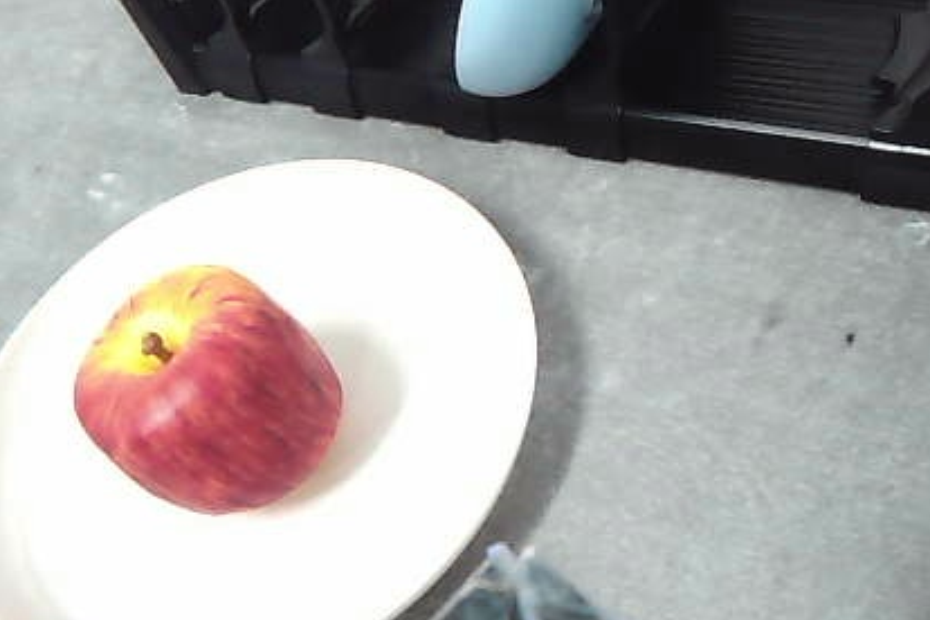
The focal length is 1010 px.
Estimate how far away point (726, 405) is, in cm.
31.1
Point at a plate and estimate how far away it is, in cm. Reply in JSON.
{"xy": [126, 594], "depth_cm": 31.5}
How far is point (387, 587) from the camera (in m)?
0.290
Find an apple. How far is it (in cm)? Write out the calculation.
Pixel: (207, 389)
Opposite edges: (121, 307), (297, 484)
Apparent span = √((297 - 121)² + (484 - 307)²) = 250 px
True span ≈ 7.5 cm
Distance from the camera = focal length · true span / apparent span = 1010 · 7.5 / 250 = 30.3 cm
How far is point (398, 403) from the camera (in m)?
0.338
